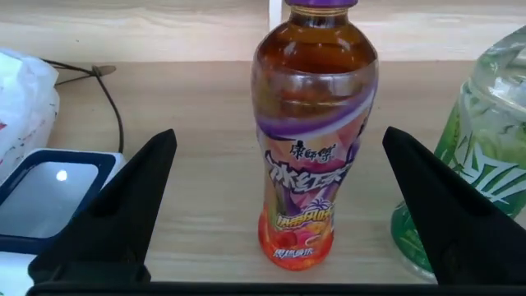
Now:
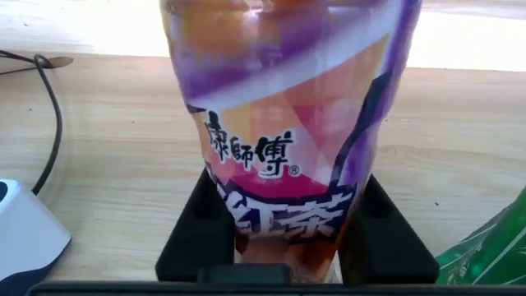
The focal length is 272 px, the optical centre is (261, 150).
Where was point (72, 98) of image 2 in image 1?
[123, 99]
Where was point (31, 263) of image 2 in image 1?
hidden
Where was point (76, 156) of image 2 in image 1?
[136, 144]
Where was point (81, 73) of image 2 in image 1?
[125, 79]
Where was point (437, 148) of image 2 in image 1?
[420, 129]
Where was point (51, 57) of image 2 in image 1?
[99, 66]
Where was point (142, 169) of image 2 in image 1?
[186, 152]
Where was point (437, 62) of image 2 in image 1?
[428, 56]
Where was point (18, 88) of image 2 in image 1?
[79, 93]
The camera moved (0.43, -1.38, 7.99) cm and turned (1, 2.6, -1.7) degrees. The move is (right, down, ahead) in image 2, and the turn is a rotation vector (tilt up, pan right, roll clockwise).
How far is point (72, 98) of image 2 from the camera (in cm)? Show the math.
Same point in image 1: (123, 99)
Lens distortion: small
Corrected for the turn = (123, 99) rotated by (-1, -2.6, 1.7) degrees = (109, 98)
Parallax in x = 109 - 72 = 37 px
Pixels from centre = 109 - 261 = -152 px
Depth = (focal length · move right - pixels from centre · move ahead) / parallax = (272 · 0.43 - (-152) · 7.99) / 37 = (116.96 - (-1214.48)) / 37 = 1331.44 / 37 = 36.0 cm
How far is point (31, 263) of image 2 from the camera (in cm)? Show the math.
Same point in image 1: hidden, so can't triangulate
Depth by eye ≈ 17.0 cm
